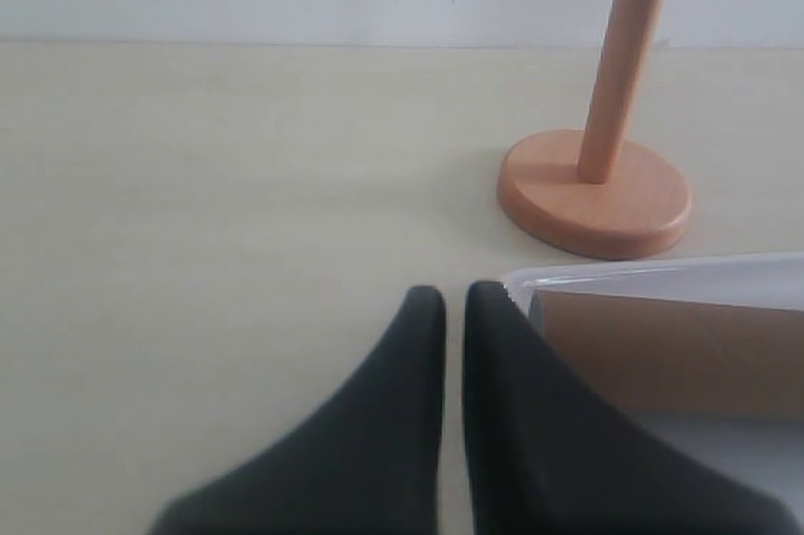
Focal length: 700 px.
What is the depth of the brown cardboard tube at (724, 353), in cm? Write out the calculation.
Real size ≈ 4.8 cm
Endpoints: (720, 415), (728, 306)
Size in the image = sqrt((728 - 720)^2 + (415 - 306)^2) = 109 px
Depth = focal length * real size / size in the image = 700 * 4.8 / 109 = 30.8 cm
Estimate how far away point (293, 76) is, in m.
0.62
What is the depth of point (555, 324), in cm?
31.1
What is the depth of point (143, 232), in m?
0.43
